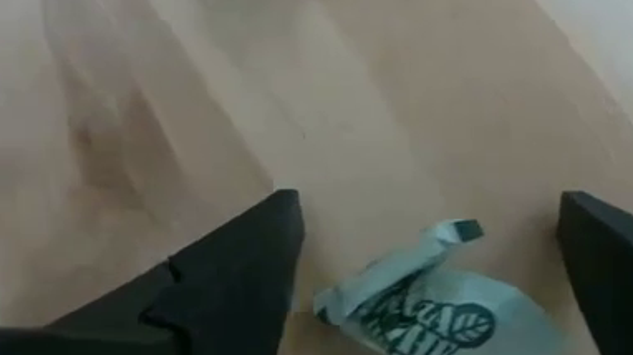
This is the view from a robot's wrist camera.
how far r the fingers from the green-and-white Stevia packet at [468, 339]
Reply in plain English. Straight-line range from the fingertips to the green-and-white Stevia packet at [468, 339]: 22 millimetres.
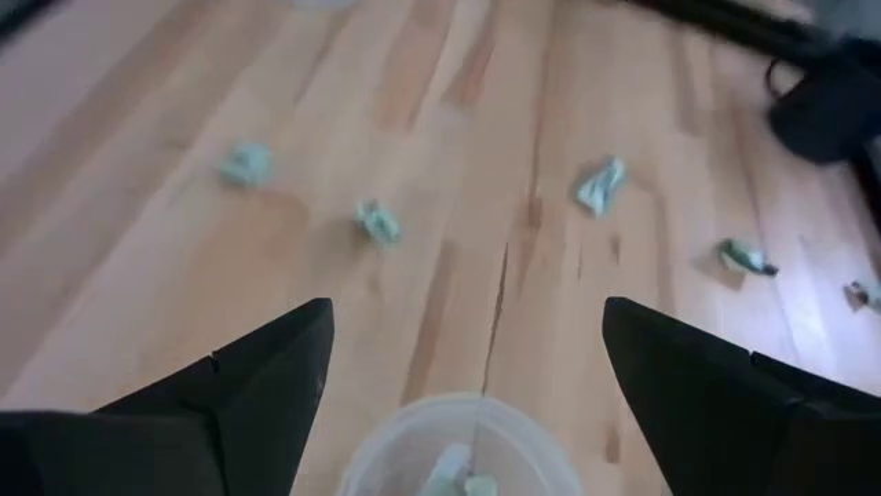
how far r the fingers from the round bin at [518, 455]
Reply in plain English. Straight-line range from the fingertips to the round bin at [518, 455]: 132 millimetres.
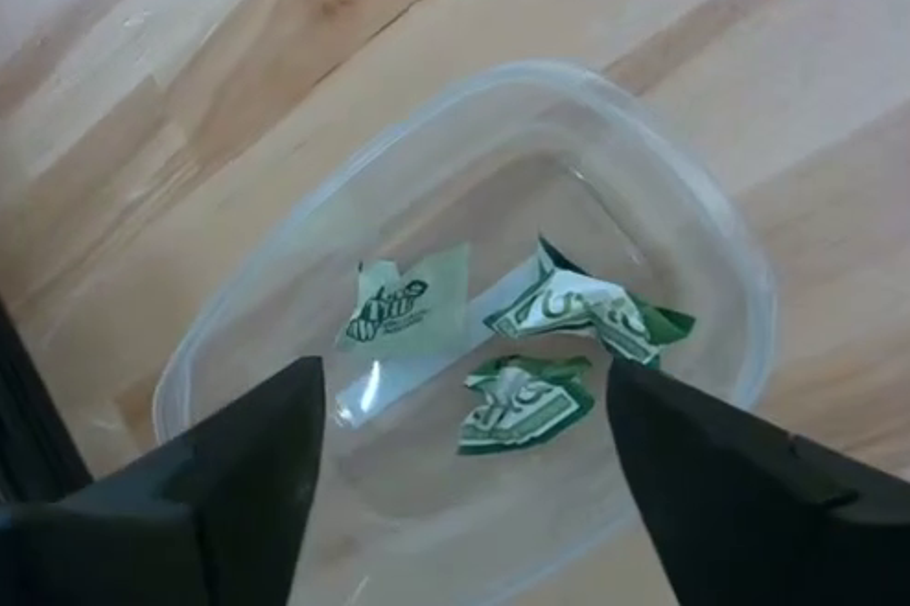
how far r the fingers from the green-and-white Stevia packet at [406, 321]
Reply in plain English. Straight-line range from the fingertips to the green-and-white Stevia packet at [406, 321]: 75 millimetres.
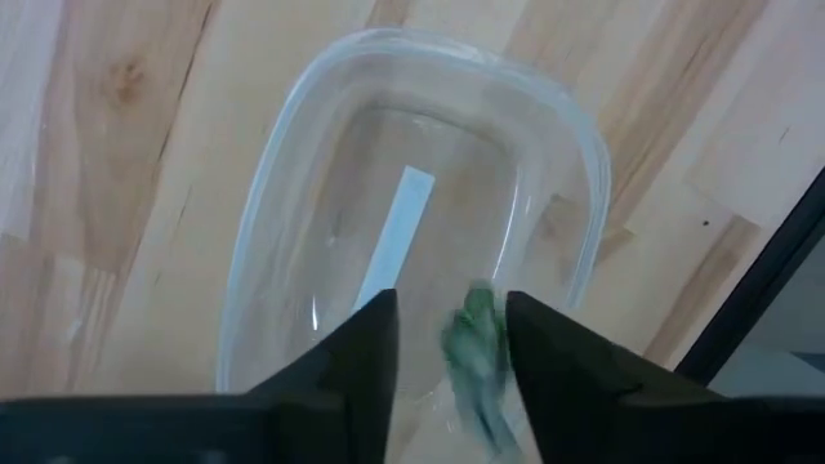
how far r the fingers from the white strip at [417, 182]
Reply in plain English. Straight-line range from the fingertips to the white strip at [417, 182]: 72 millimetres.
